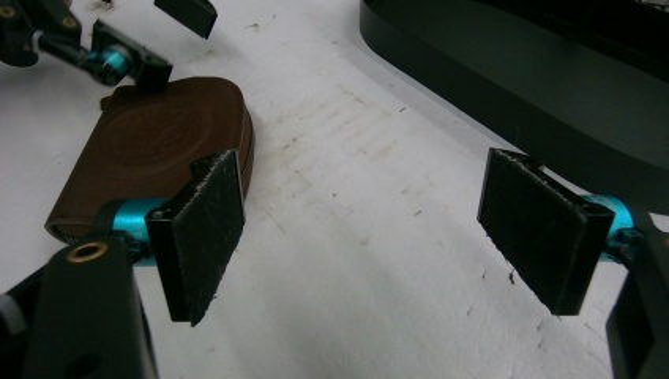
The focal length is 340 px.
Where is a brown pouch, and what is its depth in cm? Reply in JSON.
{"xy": [166, 128], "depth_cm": 18.0}
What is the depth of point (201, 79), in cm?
20.6
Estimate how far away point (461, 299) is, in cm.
14.8
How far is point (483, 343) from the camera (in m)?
0.137
